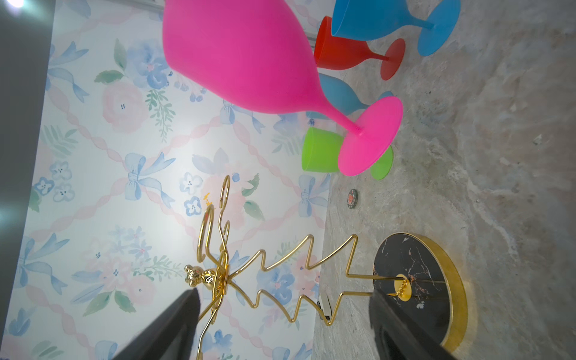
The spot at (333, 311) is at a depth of 0.56 m.
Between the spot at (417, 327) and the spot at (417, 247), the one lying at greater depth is the spot at (417, 247).
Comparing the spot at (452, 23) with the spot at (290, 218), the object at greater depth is the spot at (290, 218).
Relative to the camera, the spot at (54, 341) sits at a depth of 0.61 m.
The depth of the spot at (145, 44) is 0.66 m.
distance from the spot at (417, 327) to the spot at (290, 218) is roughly 0.65 m
